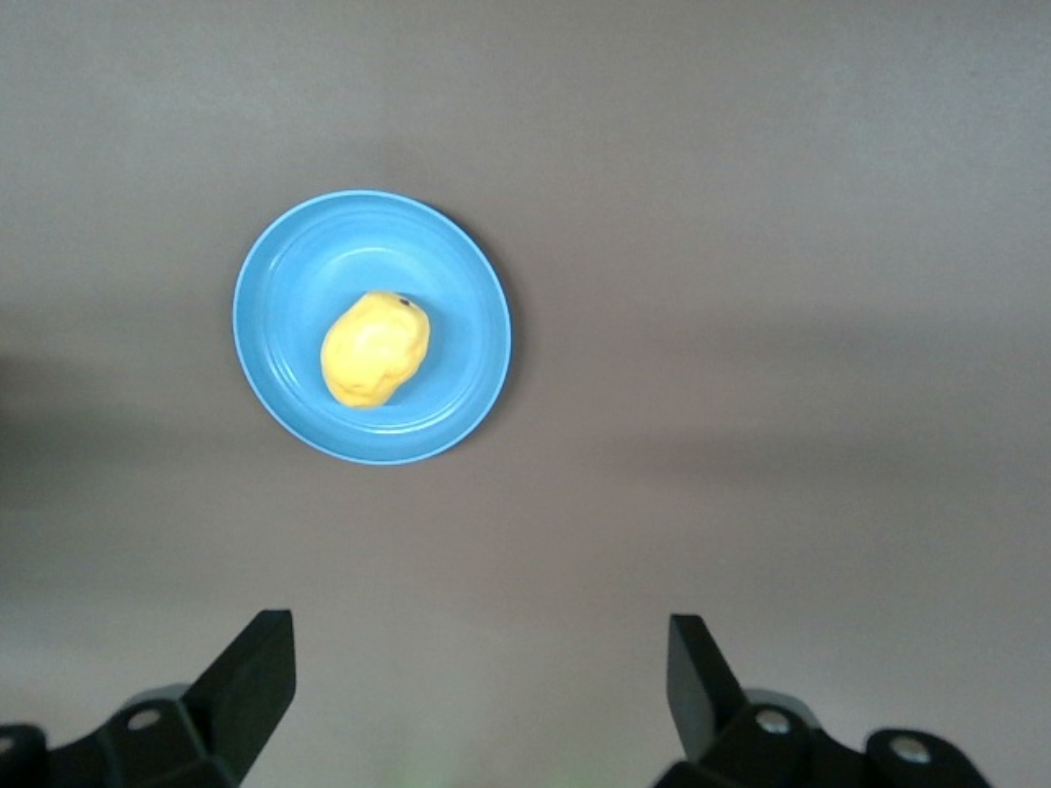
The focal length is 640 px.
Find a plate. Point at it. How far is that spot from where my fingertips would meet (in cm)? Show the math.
Where the fingertips would meet: pixel (487, 627), depth ≈ 16.4 cm
Plate: pixel (345, 245), depth ≈ 45.2 cm
Ahead = object depth − fingertip depth = 45.2 − 16.4 = 28.8 cm
Right of the fingertips ≈ -12.0 cm
Down from the fingertips ≈ -16.8 cm
Total distance = √(ahead² + right² + down²) = √(28.8² + (-12.0)² + (-16.8)²) = 35.4 cm
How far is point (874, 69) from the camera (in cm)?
41.2
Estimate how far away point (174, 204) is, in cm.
45.8
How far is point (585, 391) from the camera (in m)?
0.49
